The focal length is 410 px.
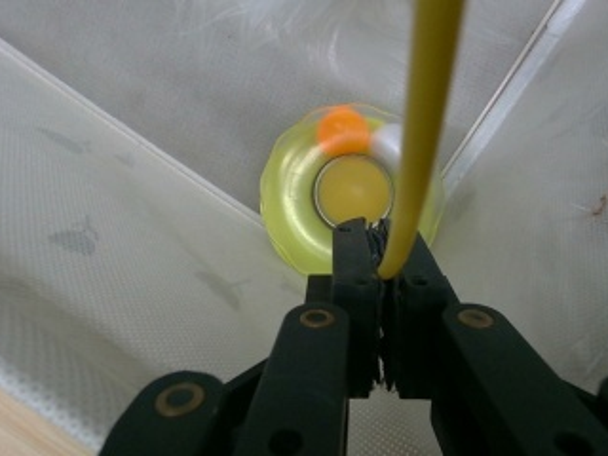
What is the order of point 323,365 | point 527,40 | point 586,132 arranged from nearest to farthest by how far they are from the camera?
1. point 323,365
2. point 586,132
3. point 527,40

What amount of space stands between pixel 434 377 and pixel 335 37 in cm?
20.6

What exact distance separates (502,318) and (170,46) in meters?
0.242

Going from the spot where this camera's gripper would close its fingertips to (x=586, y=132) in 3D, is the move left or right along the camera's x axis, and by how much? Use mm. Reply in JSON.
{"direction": "right", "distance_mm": 78}

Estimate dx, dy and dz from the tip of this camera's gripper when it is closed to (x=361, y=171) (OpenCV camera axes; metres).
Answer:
(0.009, -0.034, 0.075)

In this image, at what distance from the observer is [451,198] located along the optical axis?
0.231 m

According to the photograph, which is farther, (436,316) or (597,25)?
(597,25)

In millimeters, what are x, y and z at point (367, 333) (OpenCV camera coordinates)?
(13, 21, 83)

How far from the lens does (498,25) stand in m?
0.220

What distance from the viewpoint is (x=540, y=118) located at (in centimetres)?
17.7

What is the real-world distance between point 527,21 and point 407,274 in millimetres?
208

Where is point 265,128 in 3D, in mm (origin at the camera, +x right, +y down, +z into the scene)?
(-22, -59, 245)

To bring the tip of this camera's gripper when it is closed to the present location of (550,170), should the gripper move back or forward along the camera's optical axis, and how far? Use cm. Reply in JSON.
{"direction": "forward", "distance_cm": 3.0}

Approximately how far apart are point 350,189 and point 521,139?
0.276 feet

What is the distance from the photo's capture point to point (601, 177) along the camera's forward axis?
109 mm

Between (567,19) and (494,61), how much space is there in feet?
0.137

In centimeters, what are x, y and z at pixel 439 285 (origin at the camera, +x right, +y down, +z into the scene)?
(2.7, 1.1, 8.0)

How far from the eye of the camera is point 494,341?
0.214 ft

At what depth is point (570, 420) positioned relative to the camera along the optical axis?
0.048 metres

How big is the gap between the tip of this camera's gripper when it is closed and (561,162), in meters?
0.083

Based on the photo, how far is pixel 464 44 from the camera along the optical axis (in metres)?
0.223

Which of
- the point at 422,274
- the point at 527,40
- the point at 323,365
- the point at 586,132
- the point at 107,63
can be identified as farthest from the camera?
the point at 107,63

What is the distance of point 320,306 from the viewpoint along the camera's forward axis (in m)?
0.079

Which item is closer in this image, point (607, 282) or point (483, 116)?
point (607, 282)

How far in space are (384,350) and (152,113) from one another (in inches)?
8.58

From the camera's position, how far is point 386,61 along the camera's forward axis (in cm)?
23.1
